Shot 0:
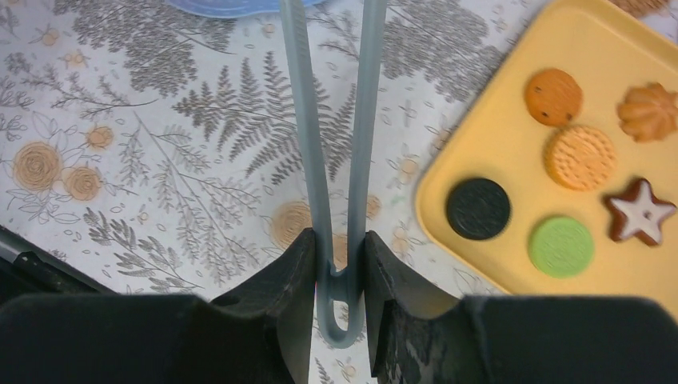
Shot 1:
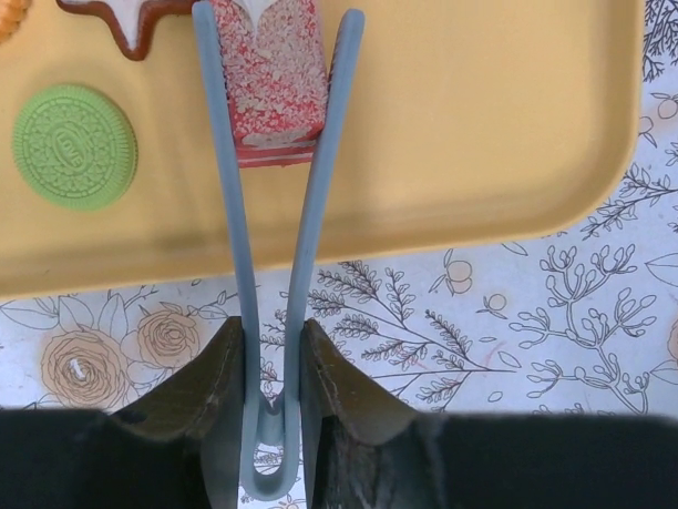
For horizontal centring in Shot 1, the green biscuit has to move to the right.
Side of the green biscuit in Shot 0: right.
